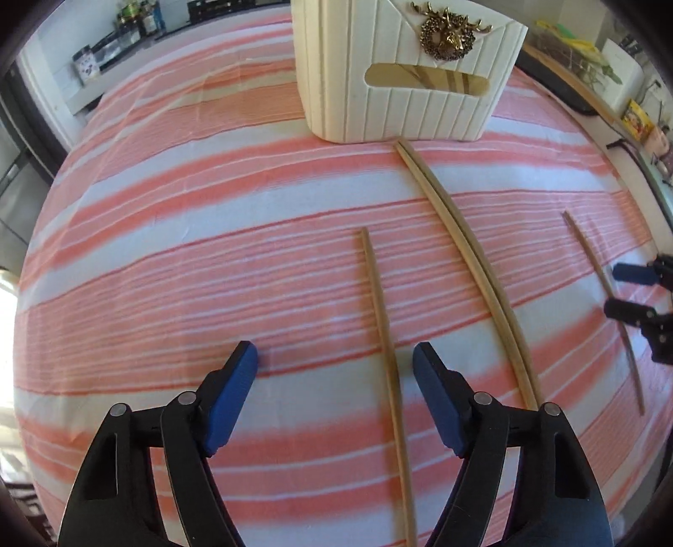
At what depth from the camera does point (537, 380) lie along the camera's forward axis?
105 millimetres

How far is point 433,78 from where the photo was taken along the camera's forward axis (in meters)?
0.123

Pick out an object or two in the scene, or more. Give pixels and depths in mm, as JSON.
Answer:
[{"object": "striped cloth", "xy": [168, 261], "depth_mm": 133}]

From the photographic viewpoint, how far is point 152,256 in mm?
134

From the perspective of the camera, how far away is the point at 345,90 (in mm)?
130

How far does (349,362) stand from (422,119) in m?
0.169

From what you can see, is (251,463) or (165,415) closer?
(165,415)

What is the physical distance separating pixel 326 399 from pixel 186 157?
0.198m

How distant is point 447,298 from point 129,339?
18.2cm

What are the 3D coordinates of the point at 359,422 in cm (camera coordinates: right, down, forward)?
(1.2, 6.5, 10.5)

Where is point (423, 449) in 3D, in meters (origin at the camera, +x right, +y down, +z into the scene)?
(0.042, 0.081, 0.098)

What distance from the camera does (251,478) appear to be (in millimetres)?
92

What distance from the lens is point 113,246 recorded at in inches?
5.40

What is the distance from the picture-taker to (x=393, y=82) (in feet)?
0.412

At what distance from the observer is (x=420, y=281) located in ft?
0.429

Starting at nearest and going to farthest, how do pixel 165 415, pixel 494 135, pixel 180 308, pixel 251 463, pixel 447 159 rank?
pixel 165 415 < pixel 251 463 < pixel 180 308 < pixel 447 159 < pixel 494 135

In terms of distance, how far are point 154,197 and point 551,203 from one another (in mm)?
320

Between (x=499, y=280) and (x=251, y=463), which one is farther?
(x=499, y=280)
